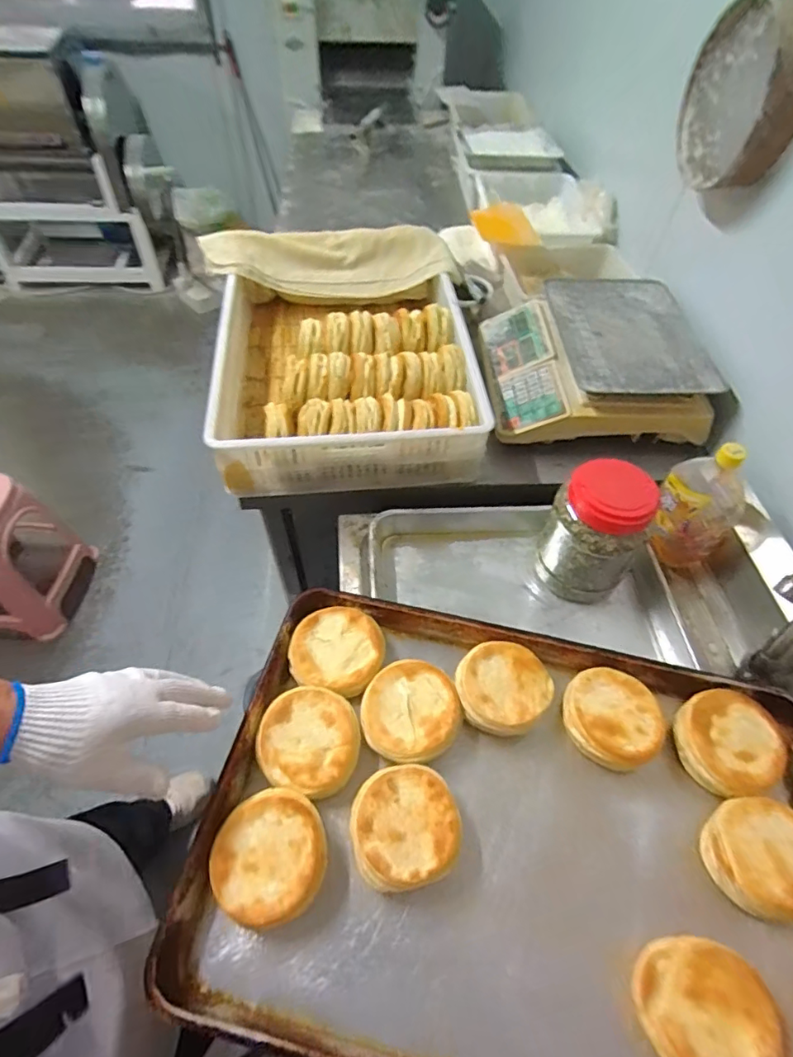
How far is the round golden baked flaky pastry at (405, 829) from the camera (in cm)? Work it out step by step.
Edge pixels: (403, 764), (403, 892)
Physical size ≈ 12.4 cm
Size in pixels = 892 - 764 = 128 px
Focal length ≈ 520 px
Depth = focal length * physical size / size in pixels = 520 * 12.4 / 128 = 50.4 cm
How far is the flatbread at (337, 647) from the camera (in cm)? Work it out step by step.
Edge pixels: (287, 653), (385, 652)
Physical size ≈ 11.2 cm
Size in pixels = sqrt((385 - 287)^2 + (653 - 652)^2) = 98 px
Depth = focal length * physical size / size in pixels = 520 * 11.2 / 98 = 59.4 cm
